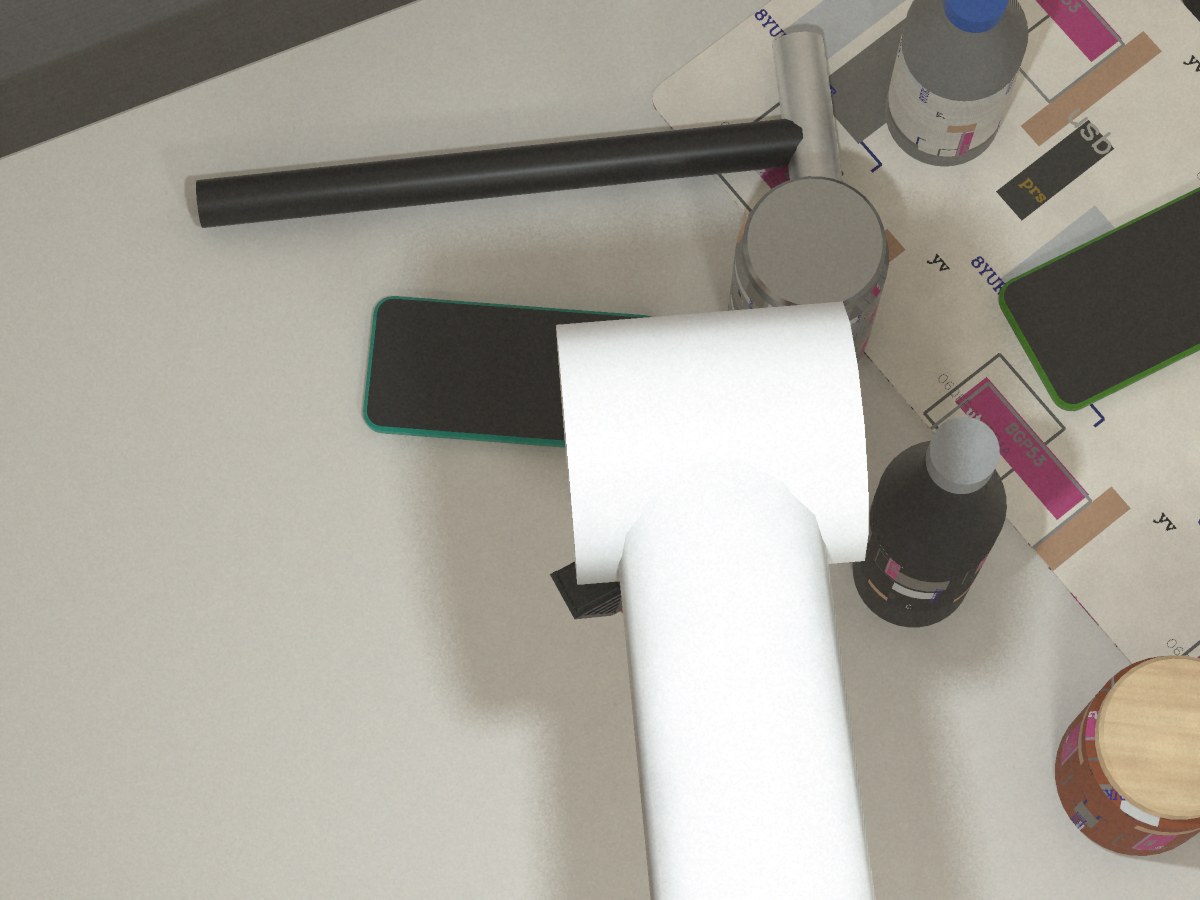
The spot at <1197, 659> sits 135cm from the camera.
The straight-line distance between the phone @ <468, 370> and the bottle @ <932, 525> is 29cm.
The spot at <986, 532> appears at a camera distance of 134cm.
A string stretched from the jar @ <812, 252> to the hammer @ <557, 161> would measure 18cm.
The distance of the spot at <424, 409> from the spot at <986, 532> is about 32cm.
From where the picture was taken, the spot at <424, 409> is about 151cm away.
